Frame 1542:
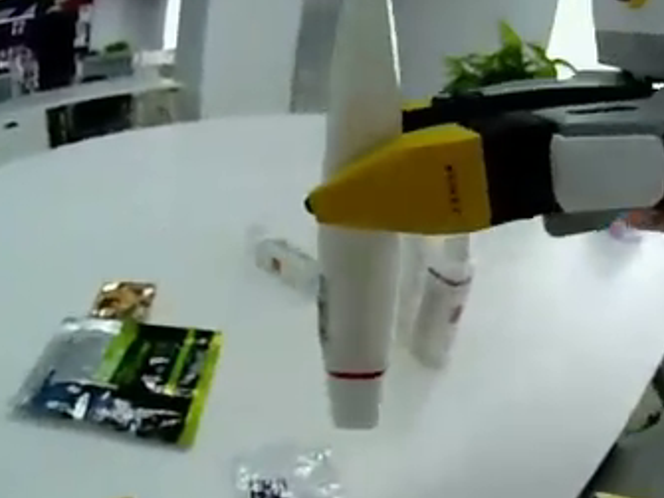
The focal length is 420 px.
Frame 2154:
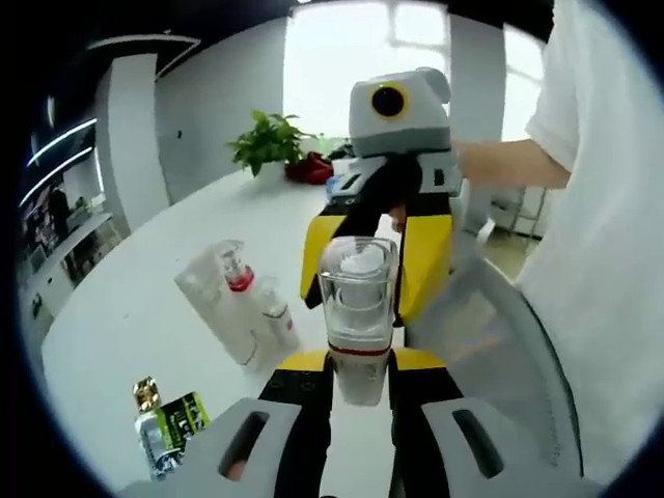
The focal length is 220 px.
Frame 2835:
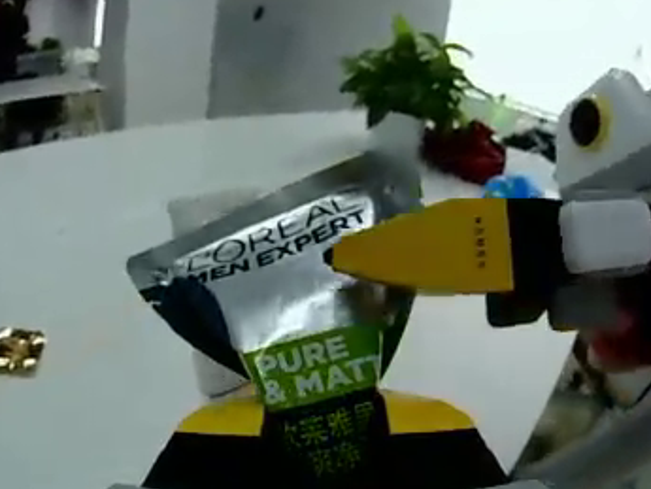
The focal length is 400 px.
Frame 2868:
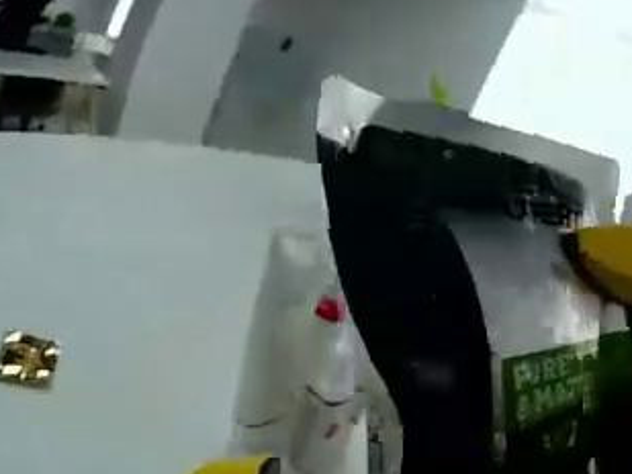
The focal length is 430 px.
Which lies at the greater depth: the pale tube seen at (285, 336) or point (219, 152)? point (219, 152)
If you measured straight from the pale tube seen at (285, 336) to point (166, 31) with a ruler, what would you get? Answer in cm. 268.6
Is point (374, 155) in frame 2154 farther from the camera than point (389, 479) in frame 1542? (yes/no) No.
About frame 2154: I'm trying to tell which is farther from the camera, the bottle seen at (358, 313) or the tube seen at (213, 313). tube
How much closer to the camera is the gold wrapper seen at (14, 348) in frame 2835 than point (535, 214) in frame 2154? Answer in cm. 138.6
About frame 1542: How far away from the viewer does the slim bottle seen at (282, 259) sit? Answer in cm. 41.9
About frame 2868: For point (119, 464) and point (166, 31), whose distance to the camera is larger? point (166, 31)
